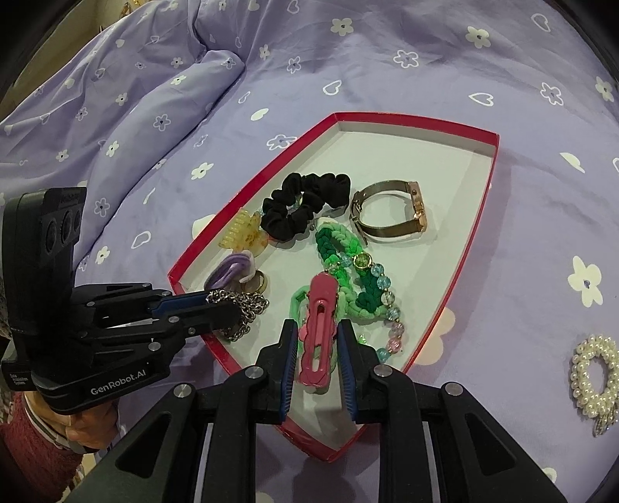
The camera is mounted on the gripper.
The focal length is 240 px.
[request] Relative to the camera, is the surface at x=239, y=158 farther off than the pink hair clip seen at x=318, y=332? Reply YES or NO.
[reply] YES
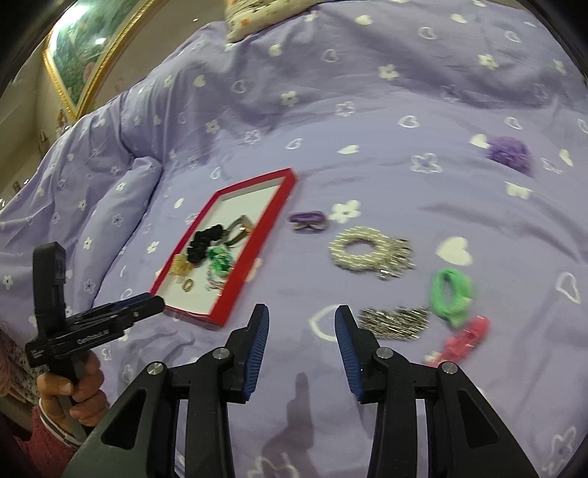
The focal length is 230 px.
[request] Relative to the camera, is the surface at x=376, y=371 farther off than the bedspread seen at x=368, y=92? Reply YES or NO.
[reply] NO
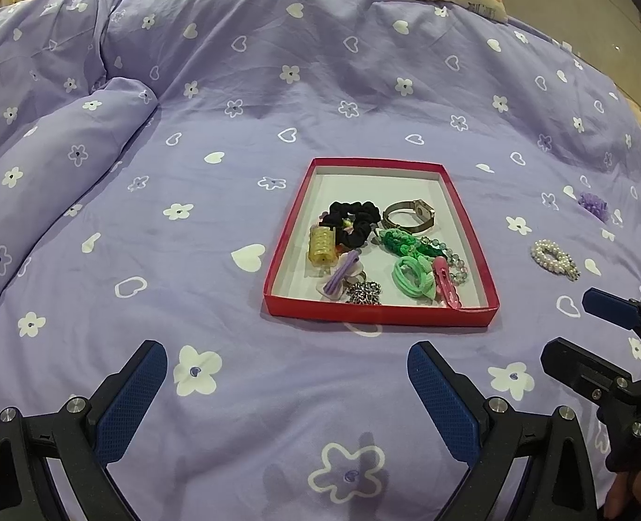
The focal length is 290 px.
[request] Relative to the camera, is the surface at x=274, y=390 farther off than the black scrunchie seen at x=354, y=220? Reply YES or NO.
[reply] NO
